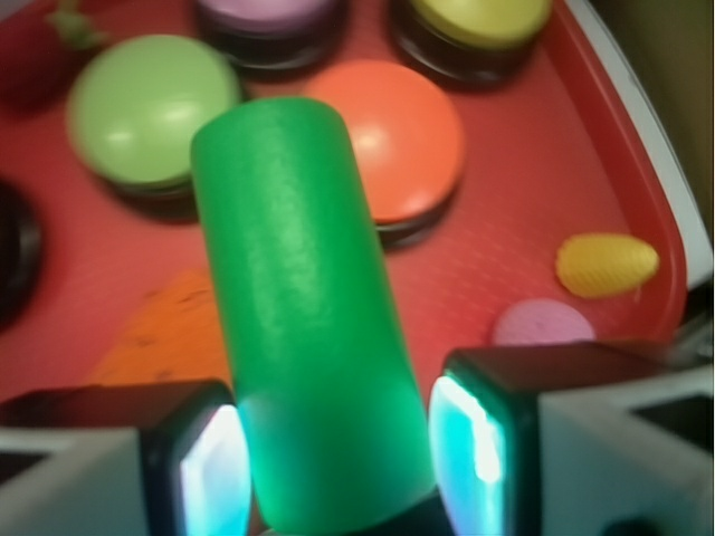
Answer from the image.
Query: Between pixel (x=310, y=66) and pixel (x=689, y=219), how far is it? I need it in millimeters. Roughly is fine. Leave out the unit.
Result: 246
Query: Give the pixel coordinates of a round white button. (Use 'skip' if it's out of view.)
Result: skip
